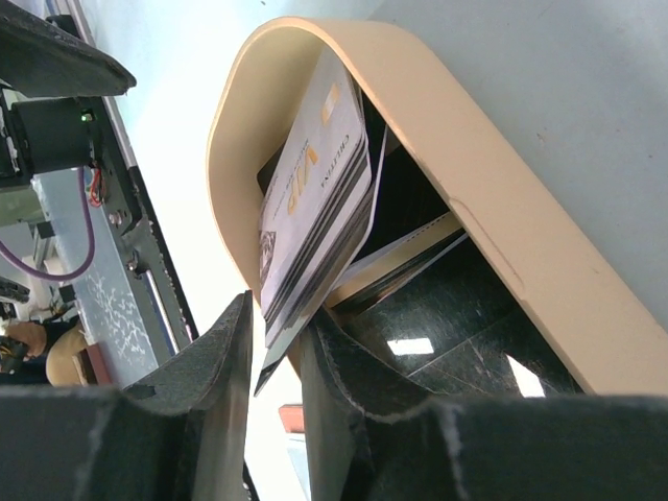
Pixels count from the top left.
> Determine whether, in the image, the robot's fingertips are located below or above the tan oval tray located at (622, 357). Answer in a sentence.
In the image, the robot's fingertips are above the tan oval tray located at (622, 357).
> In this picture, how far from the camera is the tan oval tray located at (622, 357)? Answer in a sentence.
From where the picture was taken, the tan oval tray is about 3.6 inches away.
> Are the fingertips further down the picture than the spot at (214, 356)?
No.
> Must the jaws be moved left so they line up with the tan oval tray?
No.
